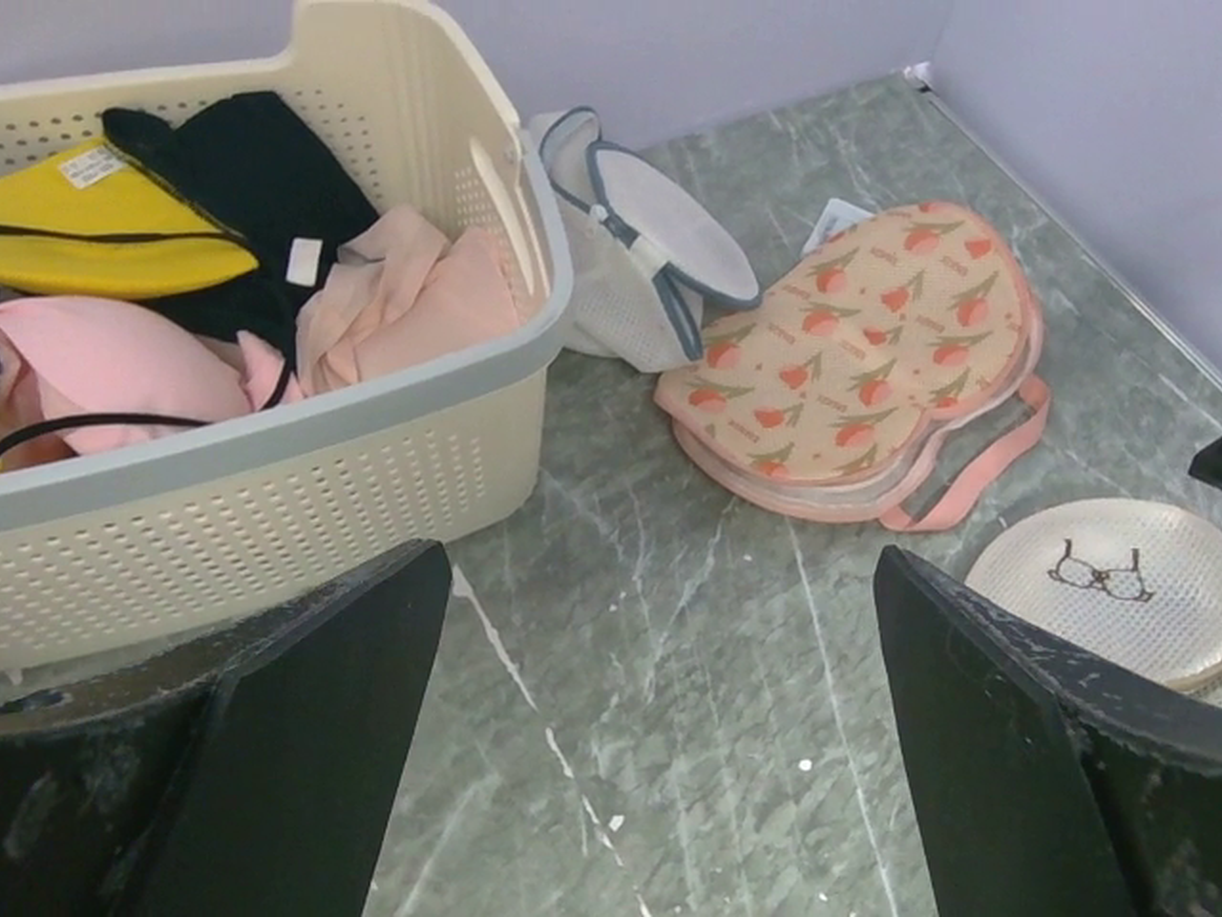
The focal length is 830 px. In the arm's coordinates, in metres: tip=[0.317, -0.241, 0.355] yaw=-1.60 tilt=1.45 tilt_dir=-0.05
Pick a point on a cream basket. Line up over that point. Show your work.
Cream basket: at (73, 558)
Spot straight below the gripper: (581, 833)
Error right in the image ≈ -0.229 m
Error up in the image ≈ 0.083 m
Image right, in the arm's axes = (cos(yaw), sin(yaw)) = (cos(-1.60), sin(-1.60)) = (-0.029, -1.000)
Image up, in the arm's axes = (-sin(yaw), cos(yaw)) = (1.000, -0.029)
Move = error right * image right + error up * image up = -0.229 * (-0.029, -1.000) + 0.083 * (1.000, -0.029) = (0.090, 0.227) m
New position = tip + move = (0.317, -0.241) + (0.090, 0.227) = (0.407, -0.014) m
Distance to move = sqrt(0.090^2 + 0.227^2) = 0.244 m
Lined up before the move (within 0.02 m)? 0.244 >= 0.02, so no
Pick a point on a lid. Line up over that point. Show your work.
Lid: at (1119, 572)
Spot straight below the gripper: (581, 833)
Error right in the image ≈ 0.302 m
Error up in the image ≈ 0.141 m
Image right, in the arm's axes = (cos(yaw), sin(yaw)) = (cos(-1.60), sin(-1.60)) = (-0.029, -1.000)
Image up, in the arm's axes = (-sin(yaw), cos(yaw)) = (1.000, -0.029)
Move = error right * image right + error up * image up = 0.302 * (-0.029, -1.000) + 0.141 * (1.000, -0.029) = (0.132, -0.306) m
New position = tip + move = (0.317, -0.241) + (0.132, -0.306) = (0.449, -0.547) m
Distance to move = sqrt(0.132^2 + (-0.306)^2) = 0.333 m
Lined up before the move (within 0.02 m)? 0.333 >= 0.02, so no
